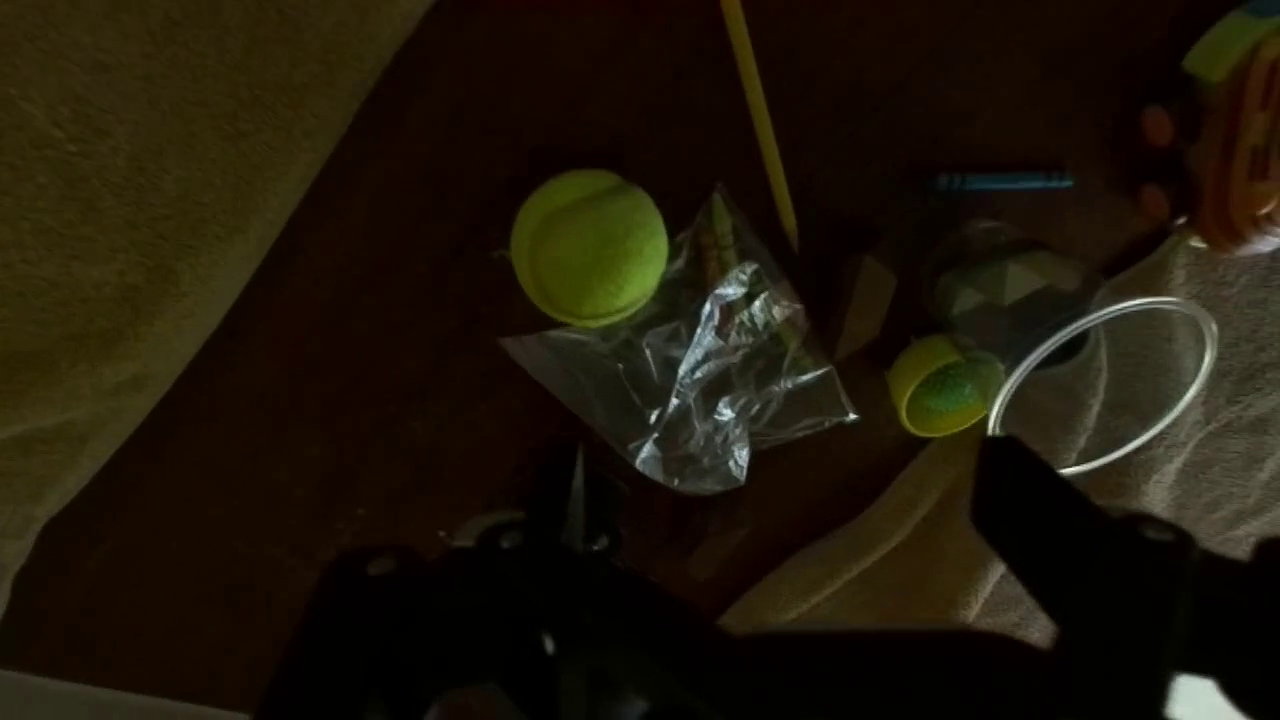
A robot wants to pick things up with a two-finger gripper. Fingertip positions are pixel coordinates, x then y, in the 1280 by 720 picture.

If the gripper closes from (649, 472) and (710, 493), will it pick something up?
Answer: No

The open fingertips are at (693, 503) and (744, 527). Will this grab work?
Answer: Yes

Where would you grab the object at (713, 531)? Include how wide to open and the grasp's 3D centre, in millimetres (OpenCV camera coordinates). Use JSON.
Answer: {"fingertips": [[661, 546], [758, 502]], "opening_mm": 69, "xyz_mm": [41, 102, 468]}

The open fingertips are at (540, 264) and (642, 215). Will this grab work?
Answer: No

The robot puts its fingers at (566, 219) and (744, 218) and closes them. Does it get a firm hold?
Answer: No

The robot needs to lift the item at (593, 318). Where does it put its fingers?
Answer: [[488, 254], [685, 211]]

